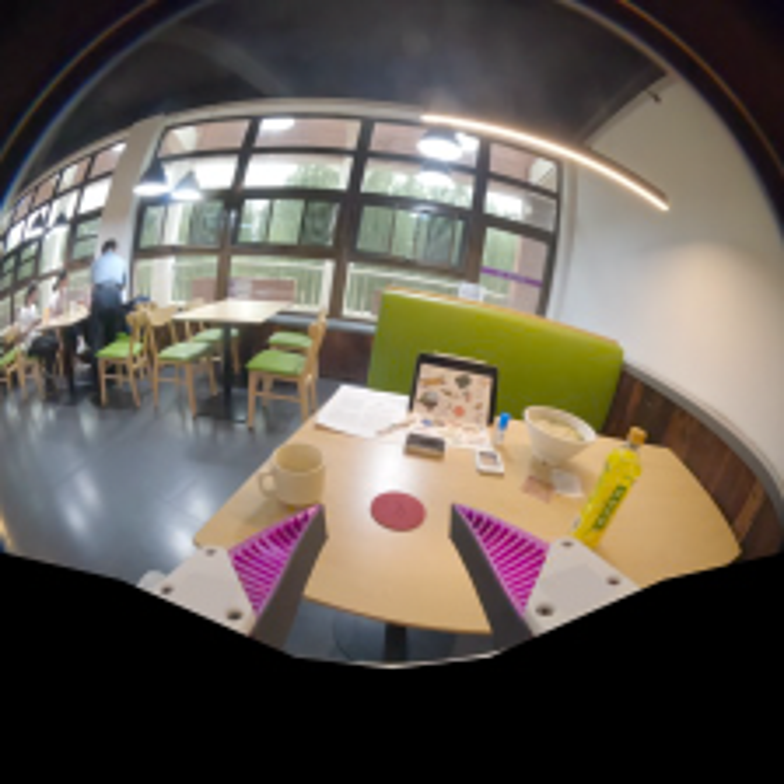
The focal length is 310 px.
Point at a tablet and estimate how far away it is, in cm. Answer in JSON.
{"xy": [446, 386], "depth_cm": 87.9}
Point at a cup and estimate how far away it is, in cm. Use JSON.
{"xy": [292, 460], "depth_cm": 48.9}
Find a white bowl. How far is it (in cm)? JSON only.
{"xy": [554, 449], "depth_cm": 62.4}
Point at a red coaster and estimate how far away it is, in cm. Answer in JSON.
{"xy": [390, 509], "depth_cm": 47.9}
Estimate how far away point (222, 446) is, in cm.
175.6
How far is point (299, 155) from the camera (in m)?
2.43
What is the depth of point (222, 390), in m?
2.46
